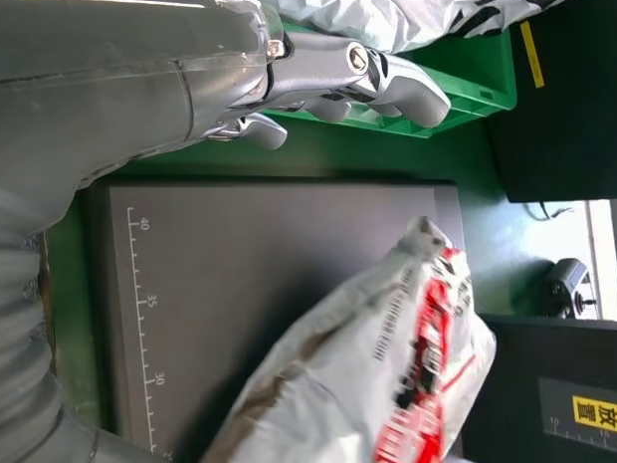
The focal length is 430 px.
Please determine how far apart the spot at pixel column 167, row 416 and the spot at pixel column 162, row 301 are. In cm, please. 6.9 cm
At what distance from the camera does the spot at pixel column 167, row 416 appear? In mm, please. 262 mm
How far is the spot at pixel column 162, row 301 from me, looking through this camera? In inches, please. 10.6 in
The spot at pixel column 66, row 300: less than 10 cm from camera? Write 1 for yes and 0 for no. 0
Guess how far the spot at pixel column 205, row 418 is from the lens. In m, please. 0.274 m
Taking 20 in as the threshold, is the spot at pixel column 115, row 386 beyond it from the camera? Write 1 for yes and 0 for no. 0
